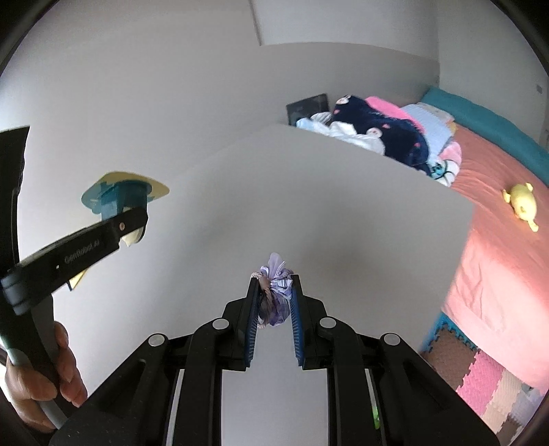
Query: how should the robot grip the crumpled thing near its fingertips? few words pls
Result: Gently, with a light pinch
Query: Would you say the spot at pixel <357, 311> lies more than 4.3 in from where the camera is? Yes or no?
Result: Yes
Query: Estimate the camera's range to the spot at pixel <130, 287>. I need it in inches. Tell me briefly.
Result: The depth of the spot at pixel <130, 287> is 8.8 in.
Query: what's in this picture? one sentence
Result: A black gripper is at a crumpled purple-and-white item over a pale grey-white table, with a hand holding a black device at left, a pile of clothes or fabric at the far end, and a pink-covered bed with a yellow plush toy on the right.
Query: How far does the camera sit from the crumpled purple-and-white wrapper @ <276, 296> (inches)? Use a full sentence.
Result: As far as I can tell, the crumpled purple-and-white wrapper @ <276, 296> is 4.7 in from the camera.
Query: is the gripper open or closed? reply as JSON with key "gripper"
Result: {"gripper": "closed"}
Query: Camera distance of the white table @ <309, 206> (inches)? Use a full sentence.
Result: From the lens, the white table @ <309, 206> is about 10.5 in away.
